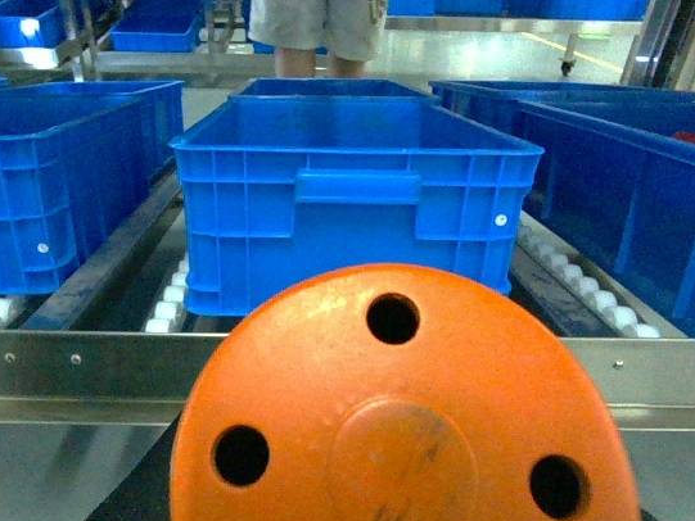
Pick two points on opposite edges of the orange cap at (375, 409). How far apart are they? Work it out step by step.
Physical size ≈ 5.9 cm
Opposite edges: (184, 409), (608, 409)
Size in pixels = 608 - 184 = 424 px
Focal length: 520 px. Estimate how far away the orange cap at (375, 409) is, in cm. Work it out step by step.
Distance from the camera = focal length · physical size / size in pixels = 520 · 5.9 / 424 = 7.2 cm
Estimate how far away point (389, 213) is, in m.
0.454
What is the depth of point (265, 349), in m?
0.076
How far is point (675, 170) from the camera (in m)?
0.501
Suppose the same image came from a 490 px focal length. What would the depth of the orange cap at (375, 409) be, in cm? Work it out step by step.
Distance from the camera = focal length · physical size / size in pixels = 490 · 5.9 / 424 = 6.8 cm
